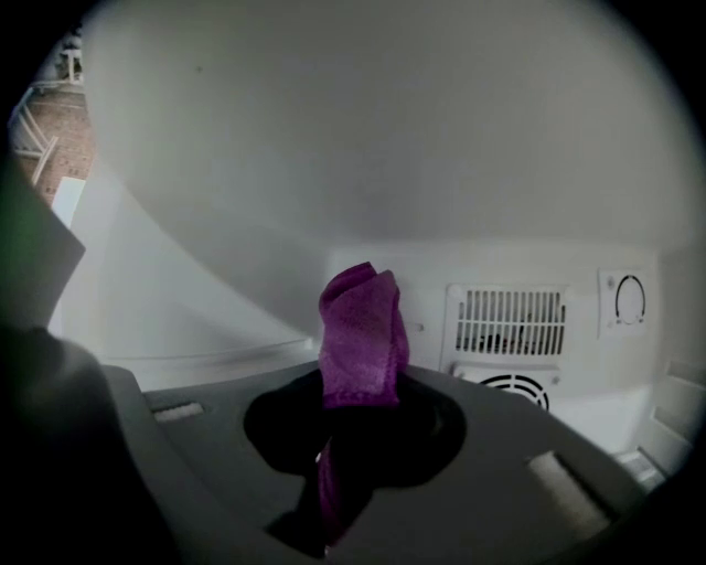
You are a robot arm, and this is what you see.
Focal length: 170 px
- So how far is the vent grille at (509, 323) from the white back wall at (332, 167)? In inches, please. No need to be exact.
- Straight line: 6 inches.
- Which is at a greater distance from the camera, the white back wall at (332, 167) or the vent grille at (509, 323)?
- I think the vent grille.
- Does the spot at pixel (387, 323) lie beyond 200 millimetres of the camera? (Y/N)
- N
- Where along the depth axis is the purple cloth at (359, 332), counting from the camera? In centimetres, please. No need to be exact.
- The purple cloth at (359, 332) sits about 9 centimetres away.
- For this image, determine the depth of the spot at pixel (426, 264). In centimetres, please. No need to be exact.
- Roughly 12 centimetres from the viewpoint.
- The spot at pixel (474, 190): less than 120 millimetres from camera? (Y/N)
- Y
